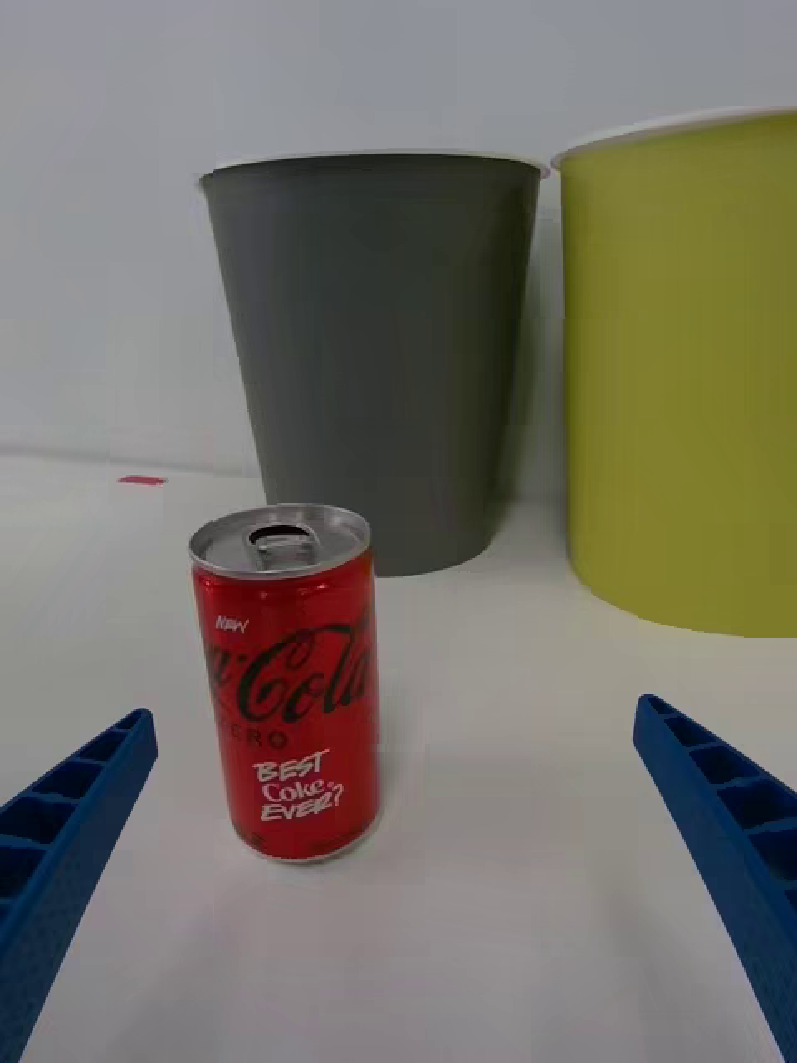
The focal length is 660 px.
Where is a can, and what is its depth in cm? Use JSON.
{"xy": [284, 680], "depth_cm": 17.6}
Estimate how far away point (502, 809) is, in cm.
22.5
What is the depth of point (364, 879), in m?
0.200
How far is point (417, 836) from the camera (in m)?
0.215
